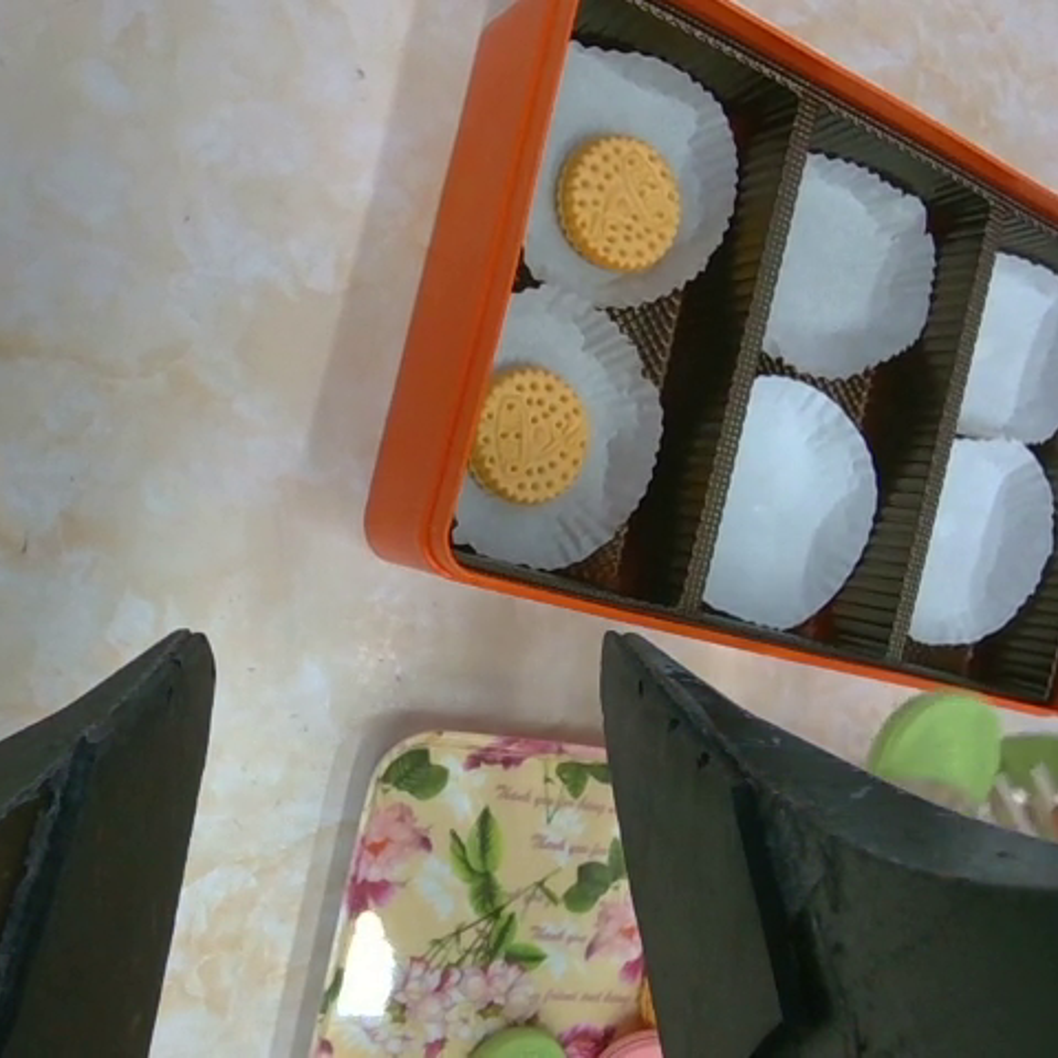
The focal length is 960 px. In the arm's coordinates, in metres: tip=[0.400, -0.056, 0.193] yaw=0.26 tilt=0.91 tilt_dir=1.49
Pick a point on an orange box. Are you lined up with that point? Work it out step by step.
Orange box: pixel (457, 331)
Where the gripper would land, going straight down: (190, 575)
Gap right in the image ≈ 0.074 m
Gap up in the image ≈ 0.077 m
Image right, in the arm's axes = (cos(yaw), sin(yaw)) = (cos(0.26), sin(0.26)) = (0.966, 0.257)
Image up, in the arm's axes = (-sin(yaw), cos(yaw)) = (-0.257, 0.966)
Move = gap right × image right + gap up × image up = 0.074 × (0.966, 0.257) + 0.077 × (-0.257, 0.966) = (0.052, 0.093) m
New position = tip + move = (0.400, -0.056) + (0.052, 0.093) = (0.452, 0.037) m
Length of the move = √(0.052² + 0.093²) = 0.107 m
Lined up (within 0.02 m)? 0.107 ≥ 0.02, so no
